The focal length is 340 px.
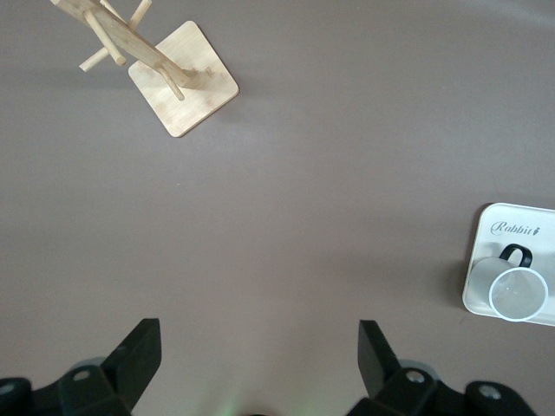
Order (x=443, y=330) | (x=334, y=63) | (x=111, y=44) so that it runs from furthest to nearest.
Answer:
(x=443, y=330)
(x=334, y=63)
(x=111, y=44)

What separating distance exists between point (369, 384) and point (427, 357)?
650 mm

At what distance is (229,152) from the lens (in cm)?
65.5

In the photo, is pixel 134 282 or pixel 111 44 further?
pixel 134 282

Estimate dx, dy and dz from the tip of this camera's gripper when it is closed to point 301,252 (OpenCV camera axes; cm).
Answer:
(5.2, 1.9, 50.5)

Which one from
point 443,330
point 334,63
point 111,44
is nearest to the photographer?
point 111,44

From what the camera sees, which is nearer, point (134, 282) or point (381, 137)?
point (381, 137)

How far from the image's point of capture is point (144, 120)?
25.96 inches

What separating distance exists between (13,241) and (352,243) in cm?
71.3

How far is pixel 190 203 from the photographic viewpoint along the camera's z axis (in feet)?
2.208

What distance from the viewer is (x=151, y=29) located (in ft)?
2.088

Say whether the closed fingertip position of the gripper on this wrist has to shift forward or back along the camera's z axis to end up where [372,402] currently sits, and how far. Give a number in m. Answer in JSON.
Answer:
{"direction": "back", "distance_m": 0.078}

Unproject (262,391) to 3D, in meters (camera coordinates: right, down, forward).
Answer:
(-0.038, 0.383, 0.713)

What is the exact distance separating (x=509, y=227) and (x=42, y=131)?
3.080ft

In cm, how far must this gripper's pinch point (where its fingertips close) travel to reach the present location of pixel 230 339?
58.4

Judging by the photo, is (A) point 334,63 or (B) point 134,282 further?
(B) point 134,282

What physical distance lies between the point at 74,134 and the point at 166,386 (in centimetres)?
56.7

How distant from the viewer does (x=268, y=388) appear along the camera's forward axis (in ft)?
2.332

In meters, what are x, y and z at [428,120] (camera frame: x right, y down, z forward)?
(0.276, -0.170, 0.621)

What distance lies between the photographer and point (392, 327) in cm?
67.5

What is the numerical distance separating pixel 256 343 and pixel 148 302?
243 millimetres

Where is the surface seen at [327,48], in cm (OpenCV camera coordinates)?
(8.7, -30.1, 61.8)

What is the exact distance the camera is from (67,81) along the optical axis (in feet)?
2.168

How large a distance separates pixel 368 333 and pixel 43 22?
82.7 cm

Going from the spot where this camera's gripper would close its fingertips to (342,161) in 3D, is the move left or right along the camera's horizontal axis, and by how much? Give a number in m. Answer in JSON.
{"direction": "right", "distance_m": 0.128}

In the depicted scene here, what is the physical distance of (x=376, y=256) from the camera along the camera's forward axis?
659 mm

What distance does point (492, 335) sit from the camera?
66.3 cm
